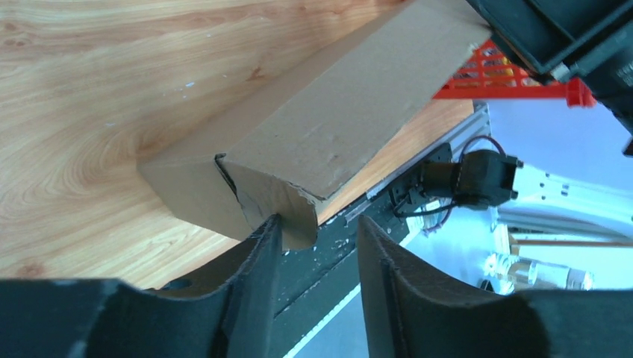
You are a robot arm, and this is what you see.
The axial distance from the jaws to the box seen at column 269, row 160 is 21 mm.
